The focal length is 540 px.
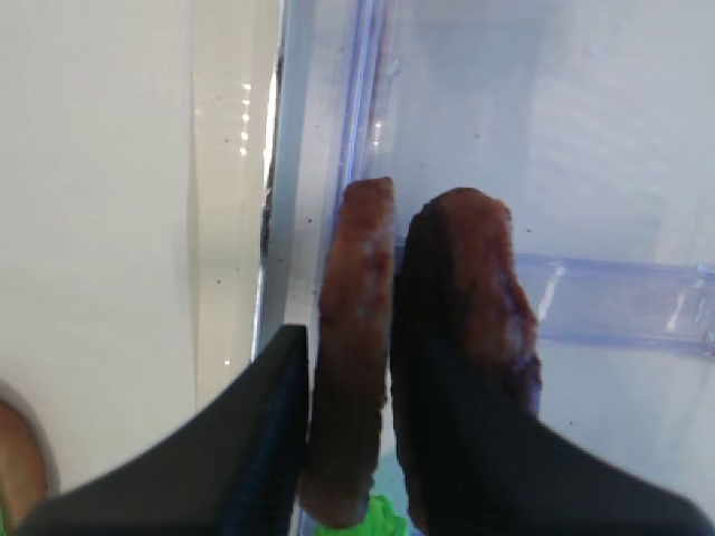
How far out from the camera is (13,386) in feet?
0.64

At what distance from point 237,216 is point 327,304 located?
0.09m

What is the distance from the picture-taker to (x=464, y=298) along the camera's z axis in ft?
0.37

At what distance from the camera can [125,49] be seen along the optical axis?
16.7cm

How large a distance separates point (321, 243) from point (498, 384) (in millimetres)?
101

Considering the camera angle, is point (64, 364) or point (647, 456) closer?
point (64, 364)

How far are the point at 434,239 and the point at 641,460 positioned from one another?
0.17 metres

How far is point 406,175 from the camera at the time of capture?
188 millimetres

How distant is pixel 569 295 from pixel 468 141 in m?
0.07

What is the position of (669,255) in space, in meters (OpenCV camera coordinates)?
(0.115, 0.002, 0.205)

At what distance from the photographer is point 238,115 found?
175mm

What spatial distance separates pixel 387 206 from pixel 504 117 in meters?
0.08

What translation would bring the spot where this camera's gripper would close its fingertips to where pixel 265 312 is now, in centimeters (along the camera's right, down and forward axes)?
(-3.4, -0.3, 7.6)

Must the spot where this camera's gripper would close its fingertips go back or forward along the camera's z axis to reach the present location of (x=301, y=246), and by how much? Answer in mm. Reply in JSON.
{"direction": "forward", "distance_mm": 70}

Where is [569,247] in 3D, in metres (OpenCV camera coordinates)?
(0.076, -0.001, 0.200)

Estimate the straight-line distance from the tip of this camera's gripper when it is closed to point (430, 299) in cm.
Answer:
2.5

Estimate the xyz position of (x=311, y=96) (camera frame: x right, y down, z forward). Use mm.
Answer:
(-16, -50, 177)

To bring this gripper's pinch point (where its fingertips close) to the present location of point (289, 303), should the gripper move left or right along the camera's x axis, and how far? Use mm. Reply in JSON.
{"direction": "left", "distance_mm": 25}

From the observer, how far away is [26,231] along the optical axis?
0.588 ft

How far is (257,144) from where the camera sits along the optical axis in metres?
0.18

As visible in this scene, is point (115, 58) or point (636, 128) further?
point (636, 128)

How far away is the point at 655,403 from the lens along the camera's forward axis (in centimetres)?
22.5

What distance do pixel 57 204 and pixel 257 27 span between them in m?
0.09

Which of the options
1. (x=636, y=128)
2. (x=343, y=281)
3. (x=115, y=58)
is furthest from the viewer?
(x=636, y=128)

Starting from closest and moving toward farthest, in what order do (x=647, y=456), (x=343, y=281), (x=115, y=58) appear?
(x=343, y=281) < (x=115, y=58) < (x=647, y=456)

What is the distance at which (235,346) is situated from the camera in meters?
0.20

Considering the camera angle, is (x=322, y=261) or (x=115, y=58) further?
(x=322, y=261)
